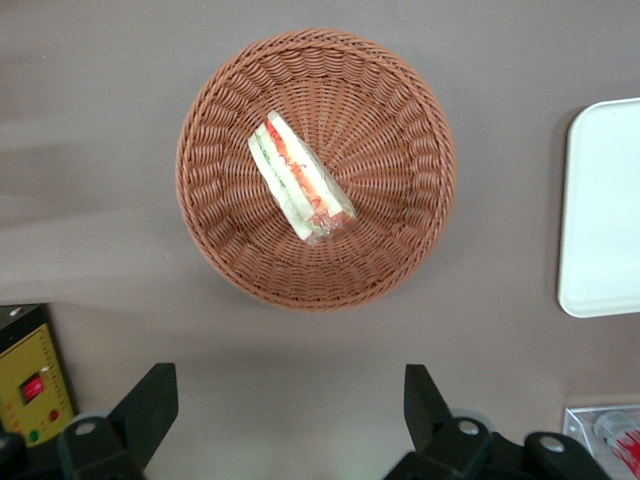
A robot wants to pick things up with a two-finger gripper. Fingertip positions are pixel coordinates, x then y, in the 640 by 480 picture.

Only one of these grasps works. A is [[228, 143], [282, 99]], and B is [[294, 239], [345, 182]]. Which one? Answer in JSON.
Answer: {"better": "B", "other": "slips"}

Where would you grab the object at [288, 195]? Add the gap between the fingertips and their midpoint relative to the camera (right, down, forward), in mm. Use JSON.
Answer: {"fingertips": [[289, 231], [340, 180]], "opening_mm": 68, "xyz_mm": [-8, -36, 361]}

